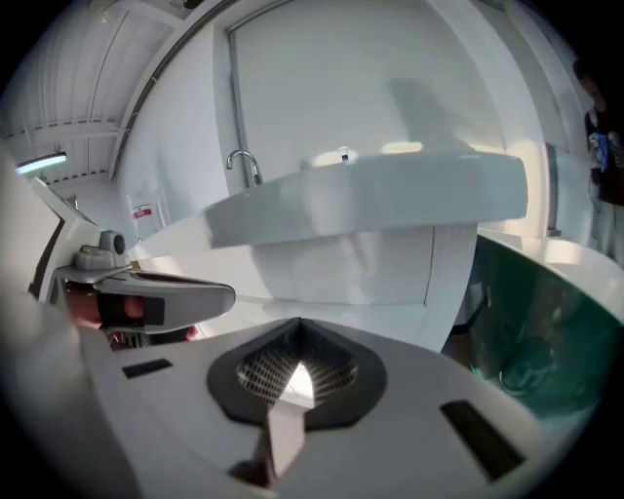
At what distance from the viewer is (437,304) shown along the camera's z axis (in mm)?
122

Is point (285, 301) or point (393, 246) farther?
point (285, 301)

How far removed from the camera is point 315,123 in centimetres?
59.6

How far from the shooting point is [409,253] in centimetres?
11.7

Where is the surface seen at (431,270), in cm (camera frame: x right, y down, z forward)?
(11.6, 2.1, 11.6)

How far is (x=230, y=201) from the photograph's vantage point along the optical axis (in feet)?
0.35

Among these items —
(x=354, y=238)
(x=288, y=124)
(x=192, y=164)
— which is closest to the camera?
(x=354, y=238)

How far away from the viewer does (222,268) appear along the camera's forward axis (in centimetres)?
19.6

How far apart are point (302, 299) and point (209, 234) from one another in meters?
0.12

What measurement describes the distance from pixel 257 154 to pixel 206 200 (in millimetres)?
417

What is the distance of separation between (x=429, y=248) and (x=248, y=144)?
98.3 centimetres

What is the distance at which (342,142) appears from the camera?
1.952 ft

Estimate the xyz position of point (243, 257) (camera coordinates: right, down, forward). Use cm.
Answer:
(-8.1, 1.1, 17.4)

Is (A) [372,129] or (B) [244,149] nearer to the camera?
(A) [372,129]

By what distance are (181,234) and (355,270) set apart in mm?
206

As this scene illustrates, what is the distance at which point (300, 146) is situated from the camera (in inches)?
25.79

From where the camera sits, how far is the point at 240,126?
70.0cm

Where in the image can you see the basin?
(371,196)
